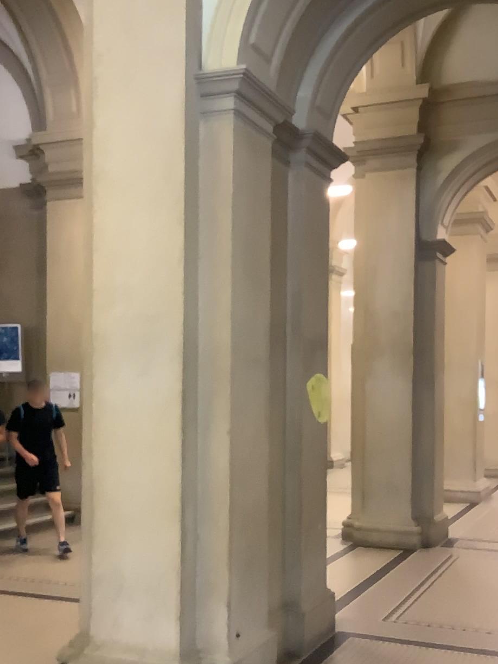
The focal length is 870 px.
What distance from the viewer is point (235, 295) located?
15.5 feet

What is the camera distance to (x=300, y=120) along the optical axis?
4.94m

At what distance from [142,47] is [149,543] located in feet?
8.17

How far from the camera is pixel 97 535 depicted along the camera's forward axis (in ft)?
14.5

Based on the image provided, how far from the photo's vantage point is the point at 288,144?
16.2 feet

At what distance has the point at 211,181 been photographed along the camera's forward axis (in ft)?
15.0

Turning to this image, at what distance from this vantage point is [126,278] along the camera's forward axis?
4.42 m

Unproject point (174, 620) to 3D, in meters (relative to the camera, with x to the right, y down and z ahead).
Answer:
(-0.37, 1.44, 4.29)

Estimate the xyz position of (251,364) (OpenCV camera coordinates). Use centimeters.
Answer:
(2, 18, 475)

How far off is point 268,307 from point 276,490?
102 cm

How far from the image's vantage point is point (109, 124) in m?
4.55

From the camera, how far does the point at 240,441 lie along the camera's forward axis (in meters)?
4.67

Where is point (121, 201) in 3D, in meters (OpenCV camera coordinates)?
(-0.64, -0.66, 4.47)

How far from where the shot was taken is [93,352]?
4585 millimetres
